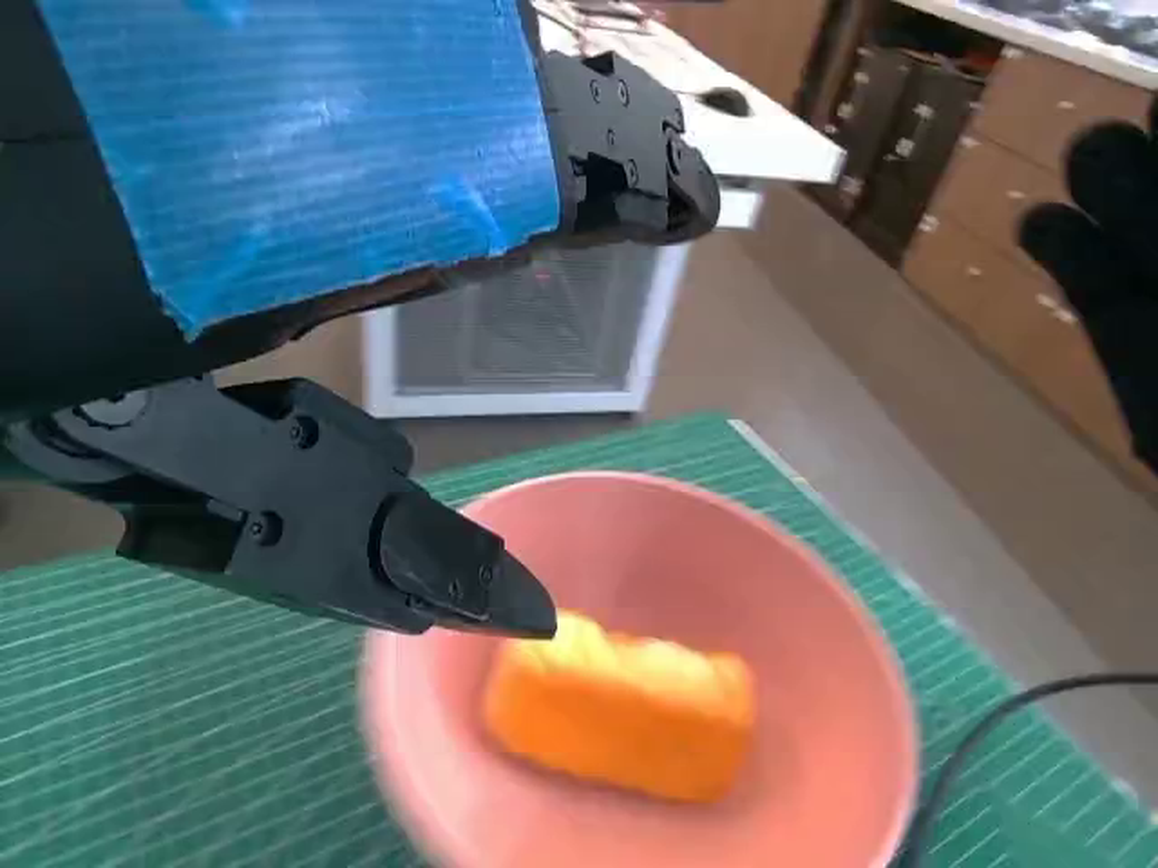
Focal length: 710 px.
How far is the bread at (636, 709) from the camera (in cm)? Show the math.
Actual size ≈ 10.5 cm
Opposite edges: (489, 672), (753, 740)
Apparent size = sqrt((753 - 489)^2 + (740 - 672)^2) = 273 px
Depth = focal length * actual size / apparent size = 710 * 10.5 / 273 = 27.3 cm
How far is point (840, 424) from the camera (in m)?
1.842
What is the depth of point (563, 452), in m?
0.496
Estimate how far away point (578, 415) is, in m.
1.586
